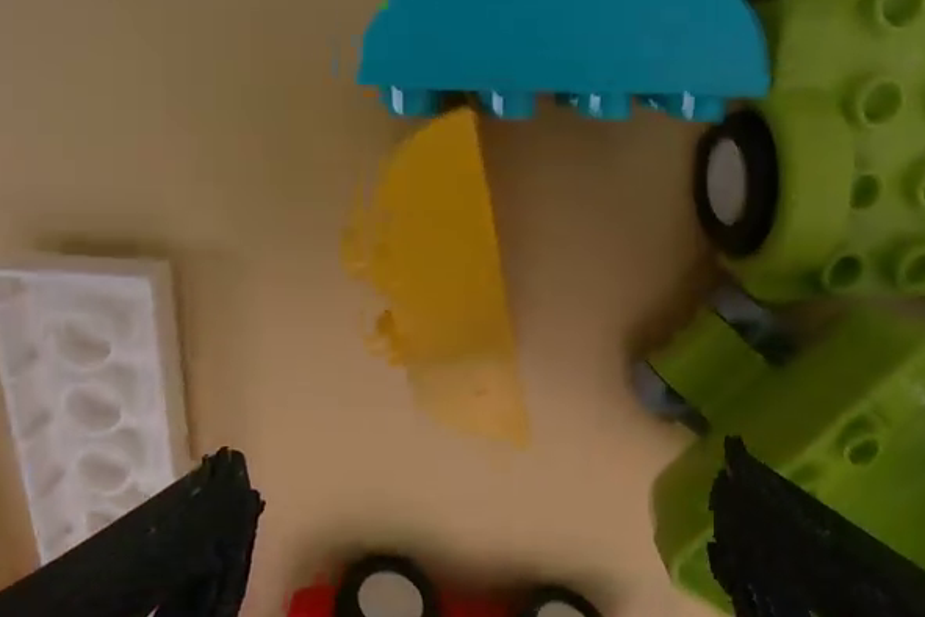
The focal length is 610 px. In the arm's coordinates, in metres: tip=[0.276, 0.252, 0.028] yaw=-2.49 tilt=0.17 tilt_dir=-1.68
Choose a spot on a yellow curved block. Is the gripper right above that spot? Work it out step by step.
Yellow curved block: pixel (456, 277)
Spot straight below the gripper: (463, 394)
Offset right in the image: about -0.001 m
Offset up in the image: about 0.025 m
Image right, in the arm's axes = (cos(yaw), sin(yaw)) = (cos(-2.49), sin(-2.49)) = (-0.795, -0.606)
Image up, in the arm's axes = (-sin(yaw), cos(yaw)) = (0.606, -0.795)
Move = offset right * image right + offset up * image up = -0.001 * (-0.795, -0.606) + 0.025 * (0.606, -0.795) = (0.016, -0.019) m
Target = tip + move = (0.276, 0.252) + (0.016, -0.019) = (0.292, 0.233) m
Distance to move = sqrt(0.016^2 + (-0.019)^2) = 0.025 m
Lined up (within 0.02 m)? 0.025 >= 0.02, so no
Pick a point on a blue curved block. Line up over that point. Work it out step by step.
Blue curved block: pixel (565, 33)
Spot straight below the gripper: (463, 394)
Offset right in the image: about 0.017 m
Offset up in the image: about 0.066 m
Image right, in the arm's axes = (cos(yaw), sin(yaw)) = (cos(-2.49), sin(-2.49)) = (-0.795, -0.606)
Image up, in the arm's axes = (-sin(yaw), cos(yaw)) = (0.606, -0.795)
Move = offset right * image right + offset up * image up = 0.017 * (-0.795, -0.606) + 0.066 * (0.606, -0.795) = (0.026, -0.063) m
Target = tip + move = (0.276, 0.252) + (0.026, -0.063) = (0.302, 0.189) m
Distance to move = sqrt(0.026^2 + (-0.063)^2) = 0.068 m
Already lined up (within 0.02 m)? 0.068 >= 0.02, so no
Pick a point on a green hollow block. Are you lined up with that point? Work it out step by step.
Green hollow block: pixel (824, 456)
Spot straight below the gripper: (463, 394)
Offset right in the image: about 0.064 m
Offset up in the image: about -0.006 m
Image right, in the arm's axes = (cos(yaw), sin(yaw)) = (cos(-2.49), sin(-2.49)) = (-0.795, -0.606)
Image up, in the arm's axes = (-sin(yaw), cos(yaw)) = (0.606, -0.795)
Move = offset right * image right + offset up * image up = 0.064 * (-0.795, -0.606) + (-0.006) * (0.606, -0.795) = (-0.055, -0.034) m
Target = tip + move = (0.276, 0.252) + (-0.055, -0.034) = (0.221, 0.218) m
Distance to move = sqrt((-0.055)^2 + (-0.034)^2) = 0.065 m
Lined up (within 0.02 m)? 0.065 >= 0.02, so no
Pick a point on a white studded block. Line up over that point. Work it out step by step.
White studded block: pixel (89, 392)
Spot straight below the gripper: (463, 394)
Offset right in the image: about -0.082 m
Offset up in the image: about -0.008 m
Image right, in the arm's axes = (cos(yaw), sin(yaw)) = (cos(-2.49), sin(-2.49)) = (-0.795, -0.606)
Image up, in the arm's axes = (-sin(yaw), cos(yaw)) = (0.606, -0.795)
Move = offset right * image right + offset up * image up = -0.082 * (-0.795, -0.606) + (-0.008) * (0.606, -0.795) = (0.060, 0.056) m
Target = tip + move = (0.276, 0.252) + (0.060, 0.056) = (0.336, 0.308) m
Distance to move = sqrt(0.060^2 + 0.056^2) = 0.082 m
Already lined up (within 0.02 m)? 0.082 >= 0.02, so no
